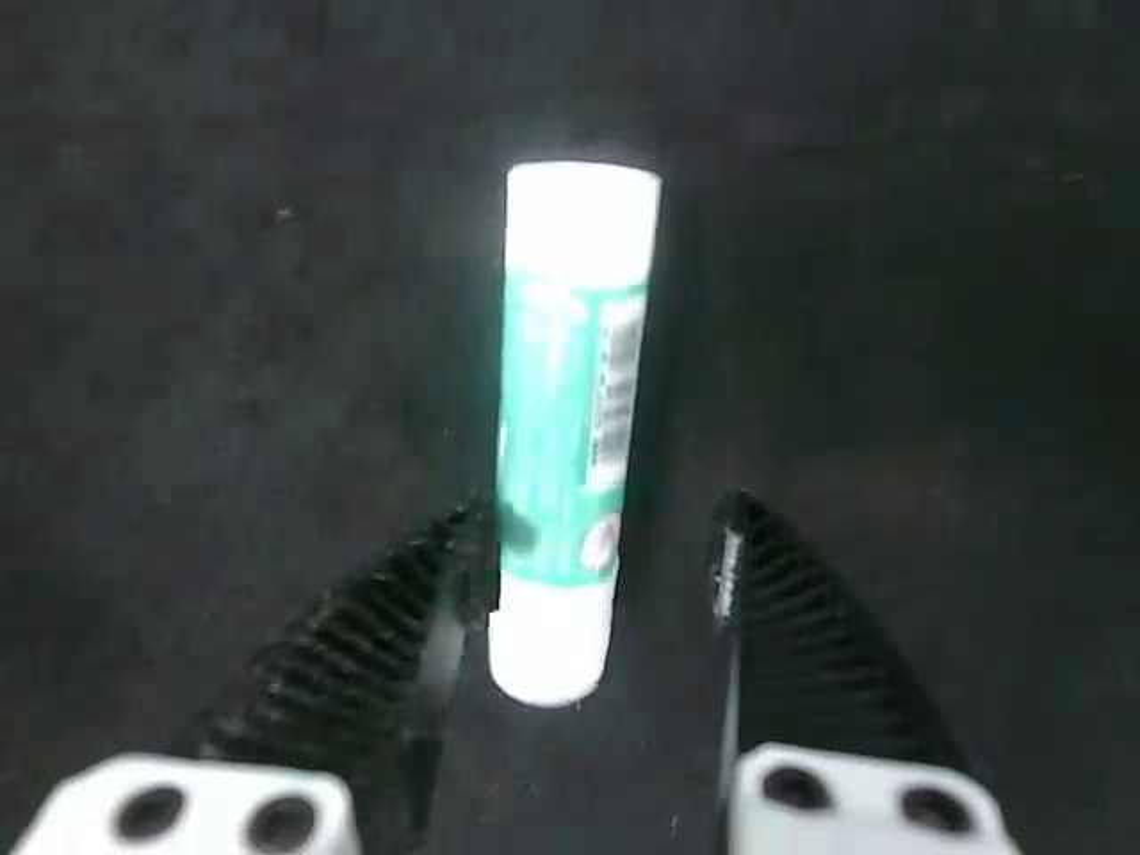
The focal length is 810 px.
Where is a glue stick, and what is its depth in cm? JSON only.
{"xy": [579, 218], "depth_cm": 10.7}
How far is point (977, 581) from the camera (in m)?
0.147
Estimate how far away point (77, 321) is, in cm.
13.1
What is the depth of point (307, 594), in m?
0.152
